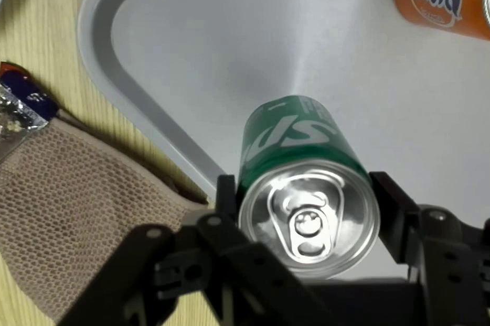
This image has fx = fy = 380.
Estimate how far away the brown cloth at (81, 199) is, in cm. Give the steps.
Physical size ≈ 13.3 cm
Endpoints: (4, 259), (133, 160)
Size in the image = √((133 - 4)² + (259 - 160)²) = 163 px
Distance from the camera = focal length × physical size / size in the image = 380 × 13.3 / 163 = 31.0 cm
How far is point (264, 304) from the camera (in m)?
0.079
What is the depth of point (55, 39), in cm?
28.2
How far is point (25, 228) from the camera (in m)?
0.310
